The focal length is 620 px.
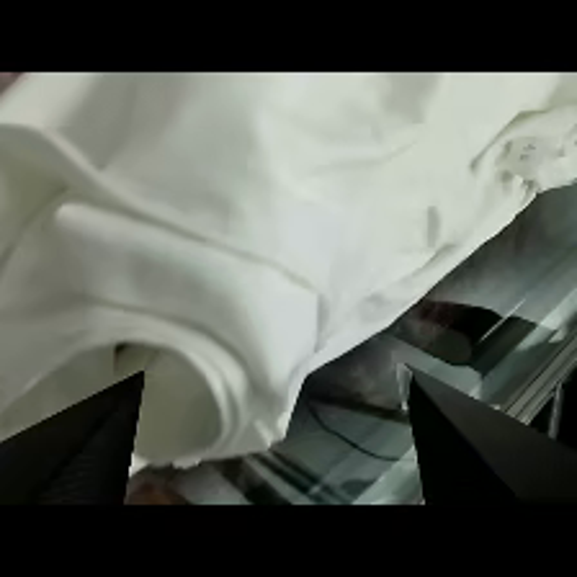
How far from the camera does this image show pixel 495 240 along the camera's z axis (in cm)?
55.3

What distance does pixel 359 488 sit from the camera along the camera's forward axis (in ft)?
1.618

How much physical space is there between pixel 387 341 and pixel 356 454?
9.7 centimetres

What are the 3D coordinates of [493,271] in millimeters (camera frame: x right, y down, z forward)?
(208, -25, 573)

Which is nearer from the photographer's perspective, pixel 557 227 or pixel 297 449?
pixel 297 449

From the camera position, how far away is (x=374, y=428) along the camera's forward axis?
51.2cm

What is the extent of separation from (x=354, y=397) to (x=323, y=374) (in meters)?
0.053

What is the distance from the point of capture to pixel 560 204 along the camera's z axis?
0.629 meters

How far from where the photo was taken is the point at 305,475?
0.464 m

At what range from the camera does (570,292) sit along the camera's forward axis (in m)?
0.681

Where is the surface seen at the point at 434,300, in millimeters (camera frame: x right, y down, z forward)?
(136, 1, 511)

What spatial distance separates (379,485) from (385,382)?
0.280ft

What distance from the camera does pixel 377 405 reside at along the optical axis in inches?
19.83

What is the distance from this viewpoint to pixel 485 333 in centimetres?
60.2

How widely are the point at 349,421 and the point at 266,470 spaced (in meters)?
0.086

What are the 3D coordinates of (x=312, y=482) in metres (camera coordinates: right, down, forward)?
(0.034, 0.142, 0.474)

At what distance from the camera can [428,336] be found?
1.726ft

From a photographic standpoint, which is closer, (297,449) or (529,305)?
(297,449)

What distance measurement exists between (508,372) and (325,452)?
25.0 centimetres

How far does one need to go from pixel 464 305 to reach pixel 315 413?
194mm
